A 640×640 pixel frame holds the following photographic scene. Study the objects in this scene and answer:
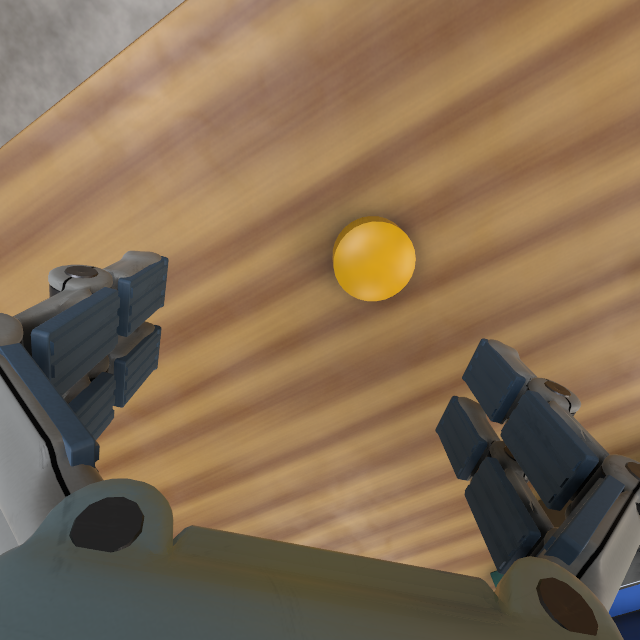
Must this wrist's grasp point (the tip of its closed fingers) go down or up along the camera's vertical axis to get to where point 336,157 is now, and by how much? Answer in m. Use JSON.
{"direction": "up", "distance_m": 0.120}

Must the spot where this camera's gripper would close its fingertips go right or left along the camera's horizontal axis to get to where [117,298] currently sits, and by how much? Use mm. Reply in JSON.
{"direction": "left", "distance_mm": 53}

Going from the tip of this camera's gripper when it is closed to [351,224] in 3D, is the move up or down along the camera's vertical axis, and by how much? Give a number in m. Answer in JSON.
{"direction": "up", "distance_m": 0.079}

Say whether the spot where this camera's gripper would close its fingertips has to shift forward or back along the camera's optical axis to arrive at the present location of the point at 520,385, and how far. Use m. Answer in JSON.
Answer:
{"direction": "back", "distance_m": 0.027}

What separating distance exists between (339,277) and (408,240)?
0.052 meters

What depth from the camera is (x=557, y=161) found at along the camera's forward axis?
248 millimetres

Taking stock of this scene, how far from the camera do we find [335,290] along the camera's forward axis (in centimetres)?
28.6

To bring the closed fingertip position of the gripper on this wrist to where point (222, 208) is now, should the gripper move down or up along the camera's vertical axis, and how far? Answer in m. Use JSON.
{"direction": "up", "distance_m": 0.091}

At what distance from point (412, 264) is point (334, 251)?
54mm

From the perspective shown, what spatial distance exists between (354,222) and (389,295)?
56 millimetres

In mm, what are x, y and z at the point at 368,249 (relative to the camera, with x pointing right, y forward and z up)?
(32, 244, 46)

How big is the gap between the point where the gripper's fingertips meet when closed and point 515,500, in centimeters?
8.1

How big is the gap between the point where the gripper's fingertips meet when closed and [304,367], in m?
0.168

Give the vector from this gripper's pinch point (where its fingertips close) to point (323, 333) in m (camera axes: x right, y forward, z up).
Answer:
(0.004, 0.153, 0.002)

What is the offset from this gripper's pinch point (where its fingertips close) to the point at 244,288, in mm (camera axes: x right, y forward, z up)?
(-56, 137, 37)

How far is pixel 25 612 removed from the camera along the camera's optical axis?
0.113 feet

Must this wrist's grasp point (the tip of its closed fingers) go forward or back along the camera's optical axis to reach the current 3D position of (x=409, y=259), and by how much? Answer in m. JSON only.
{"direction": "forward", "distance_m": 0.102}

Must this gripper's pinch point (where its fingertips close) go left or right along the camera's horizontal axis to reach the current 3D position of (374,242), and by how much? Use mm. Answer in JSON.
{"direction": "right", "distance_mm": 37}

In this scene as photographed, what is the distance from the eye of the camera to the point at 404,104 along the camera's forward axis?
23.4cm

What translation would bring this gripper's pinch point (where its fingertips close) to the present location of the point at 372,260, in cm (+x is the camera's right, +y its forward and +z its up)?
(3.6, 9.9, 5.2)
